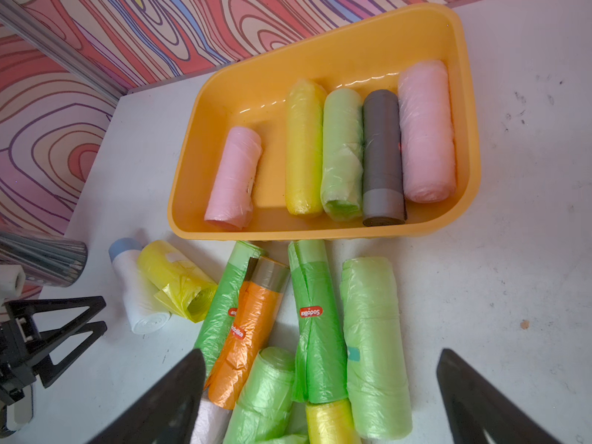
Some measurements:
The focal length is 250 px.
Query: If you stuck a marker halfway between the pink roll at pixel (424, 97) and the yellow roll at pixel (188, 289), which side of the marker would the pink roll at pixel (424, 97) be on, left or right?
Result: right
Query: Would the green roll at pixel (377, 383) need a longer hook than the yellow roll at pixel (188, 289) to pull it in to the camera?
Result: no
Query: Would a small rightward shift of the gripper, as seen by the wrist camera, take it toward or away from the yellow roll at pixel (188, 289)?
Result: away from
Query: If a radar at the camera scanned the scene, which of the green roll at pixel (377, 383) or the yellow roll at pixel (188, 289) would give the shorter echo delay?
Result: the green roll
